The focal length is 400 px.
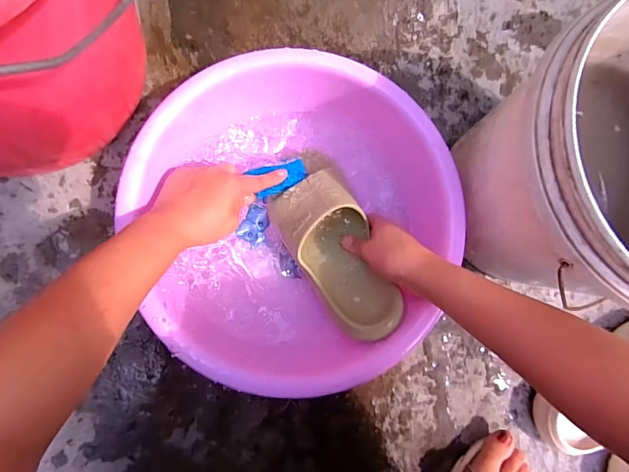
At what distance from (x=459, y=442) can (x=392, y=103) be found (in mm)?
418

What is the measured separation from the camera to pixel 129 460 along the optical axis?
18.09 inches

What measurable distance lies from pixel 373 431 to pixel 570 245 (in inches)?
13.13

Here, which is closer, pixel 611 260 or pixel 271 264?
pixel 611 260

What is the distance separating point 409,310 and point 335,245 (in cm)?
10.8

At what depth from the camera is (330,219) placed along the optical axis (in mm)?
462

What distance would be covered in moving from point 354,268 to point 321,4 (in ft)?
1.190

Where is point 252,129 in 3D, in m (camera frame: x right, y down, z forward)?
(-0.076, -0.132, 0.489)

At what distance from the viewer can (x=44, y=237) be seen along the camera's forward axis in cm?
45.7

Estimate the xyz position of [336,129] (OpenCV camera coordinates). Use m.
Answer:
(0.027, -0.131, 0.488)

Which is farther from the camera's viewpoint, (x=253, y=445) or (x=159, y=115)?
(x=253, y=445)

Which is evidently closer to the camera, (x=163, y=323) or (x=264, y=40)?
(x=163, y=323)

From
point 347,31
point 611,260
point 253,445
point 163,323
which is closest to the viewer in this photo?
point 611,260

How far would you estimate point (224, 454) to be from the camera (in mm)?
474

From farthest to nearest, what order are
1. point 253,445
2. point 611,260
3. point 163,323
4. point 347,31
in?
point 347,31 → point 253,445 → point 163,323 → point 611,260

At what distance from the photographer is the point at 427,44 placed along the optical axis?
55.4 cm

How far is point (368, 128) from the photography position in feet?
1.531

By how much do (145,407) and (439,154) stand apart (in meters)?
0.437

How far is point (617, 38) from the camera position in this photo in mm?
386

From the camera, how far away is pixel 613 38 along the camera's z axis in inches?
15.06

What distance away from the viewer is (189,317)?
418 mm

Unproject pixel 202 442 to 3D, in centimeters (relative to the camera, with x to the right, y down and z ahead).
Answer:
(-13.2, 24.2, 47.3)

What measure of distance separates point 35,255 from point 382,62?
0.494 meters
